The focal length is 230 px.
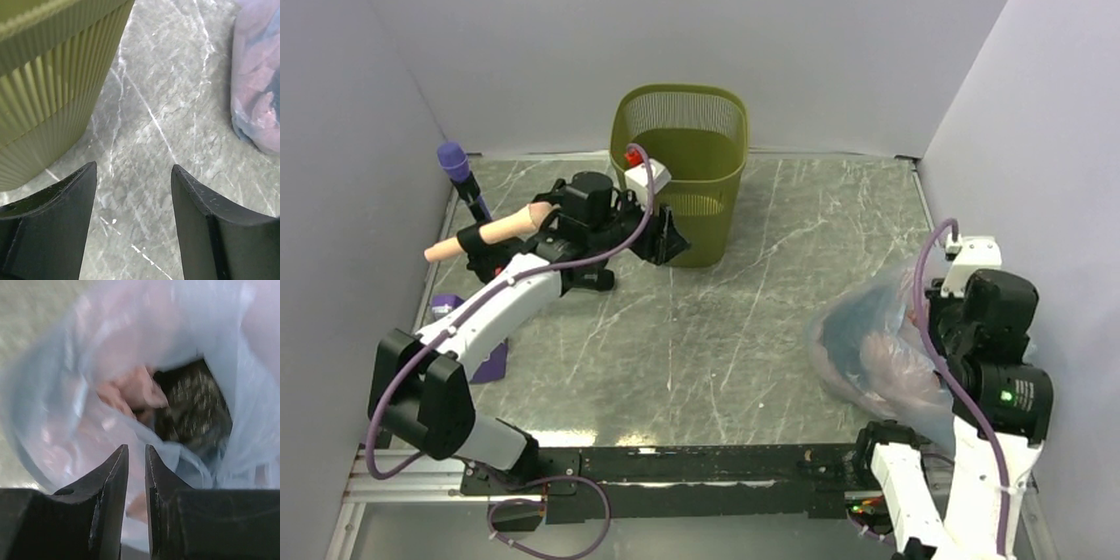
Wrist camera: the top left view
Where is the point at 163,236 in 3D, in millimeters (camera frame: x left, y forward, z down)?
(-36, 356, 151)

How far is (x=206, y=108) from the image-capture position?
0.450 m

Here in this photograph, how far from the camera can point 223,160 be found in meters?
0.426

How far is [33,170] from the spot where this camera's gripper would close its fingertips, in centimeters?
18.1

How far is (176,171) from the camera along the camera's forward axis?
0.427ft

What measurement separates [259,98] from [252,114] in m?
0.027

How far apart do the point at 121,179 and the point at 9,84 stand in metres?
0.287

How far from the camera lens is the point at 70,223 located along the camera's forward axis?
98 millimetres

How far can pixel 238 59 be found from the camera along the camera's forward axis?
0.411 m

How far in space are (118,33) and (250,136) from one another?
0.329 meters

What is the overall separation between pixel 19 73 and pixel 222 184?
39.1cm

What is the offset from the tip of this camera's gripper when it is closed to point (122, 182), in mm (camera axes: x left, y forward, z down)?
(23, 214, 49)

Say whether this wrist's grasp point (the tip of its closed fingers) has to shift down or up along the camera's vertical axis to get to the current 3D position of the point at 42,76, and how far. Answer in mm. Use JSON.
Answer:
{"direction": "up", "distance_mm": 48}

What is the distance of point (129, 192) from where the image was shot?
1.188ft

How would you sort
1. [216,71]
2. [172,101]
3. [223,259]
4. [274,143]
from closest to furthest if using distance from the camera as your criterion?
1. [223,259]
2. [274,143]
3. [172,101]
4. [216,71]

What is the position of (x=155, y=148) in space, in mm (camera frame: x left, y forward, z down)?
(-26, 395, 16)

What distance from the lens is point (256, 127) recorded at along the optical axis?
374mm

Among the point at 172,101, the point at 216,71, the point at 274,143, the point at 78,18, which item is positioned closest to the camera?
the point at 78,18

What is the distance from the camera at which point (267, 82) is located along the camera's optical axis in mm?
352

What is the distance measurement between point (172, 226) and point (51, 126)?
26.2 centimetres

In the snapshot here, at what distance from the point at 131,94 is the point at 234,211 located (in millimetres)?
359

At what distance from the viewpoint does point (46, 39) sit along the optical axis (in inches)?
3.23

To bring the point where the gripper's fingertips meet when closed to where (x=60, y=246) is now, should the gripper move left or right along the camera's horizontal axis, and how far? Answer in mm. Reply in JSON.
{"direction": "left", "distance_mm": 26}

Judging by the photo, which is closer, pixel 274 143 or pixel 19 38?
pixel 19 38

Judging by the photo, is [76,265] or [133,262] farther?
[133,262]

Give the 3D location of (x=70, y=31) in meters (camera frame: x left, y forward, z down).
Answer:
(0.027, 0.090, -0.043)

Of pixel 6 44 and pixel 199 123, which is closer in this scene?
pixel 6 44
